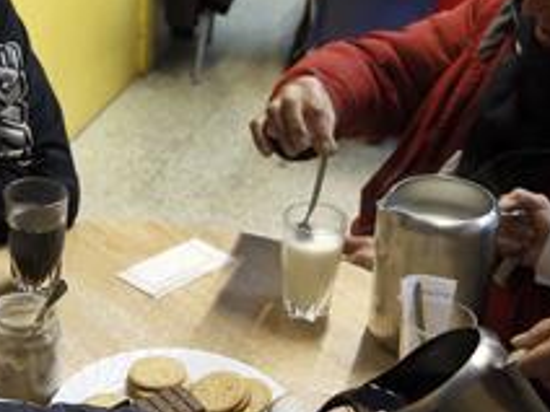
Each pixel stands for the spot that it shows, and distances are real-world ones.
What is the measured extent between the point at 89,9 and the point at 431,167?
2.26 metres

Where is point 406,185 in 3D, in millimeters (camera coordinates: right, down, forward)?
(163, -27, 1527)

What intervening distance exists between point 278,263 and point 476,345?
68cm

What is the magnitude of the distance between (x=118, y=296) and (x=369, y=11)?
7.04 feet

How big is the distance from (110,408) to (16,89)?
856mm

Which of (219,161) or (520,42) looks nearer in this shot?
(520,42)

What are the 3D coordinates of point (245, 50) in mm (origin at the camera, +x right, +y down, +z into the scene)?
(-128, -655, 4977)

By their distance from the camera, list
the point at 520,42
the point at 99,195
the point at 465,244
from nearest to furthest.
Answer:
1. the point at 465,244
2. the point at 520,42
3. the point at 99,195

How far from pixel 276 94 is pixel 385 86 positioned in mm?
278

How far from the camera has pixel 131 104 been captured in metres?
4.44

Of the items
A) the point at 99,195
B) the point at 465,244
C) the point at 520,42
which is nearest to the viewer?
the point at 465,244

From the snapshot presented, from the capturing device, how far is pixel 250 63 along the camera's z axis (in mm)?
4859

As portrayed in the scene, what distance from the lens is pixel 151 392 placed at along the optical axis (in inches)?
53.6

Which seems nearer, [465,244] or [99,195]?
[465,244]

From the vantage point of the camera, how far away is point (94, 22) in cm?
414

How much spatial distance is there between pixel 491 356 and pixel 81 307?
0.68m

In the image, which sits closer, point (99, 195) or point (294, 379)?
point (294, 379)

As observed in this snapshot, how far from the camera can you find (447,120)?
6.89 feet

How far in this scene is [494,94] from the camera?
201 centimetres

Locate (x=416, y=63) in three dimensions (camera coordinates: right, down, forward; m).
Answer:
(0.26, -0.26, 2.23)

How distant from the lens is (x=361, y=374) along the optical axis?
1.50m

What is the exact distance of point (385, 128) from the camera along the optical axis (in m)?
2.20

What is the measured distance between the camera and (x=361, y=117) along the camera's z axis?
2.14 m
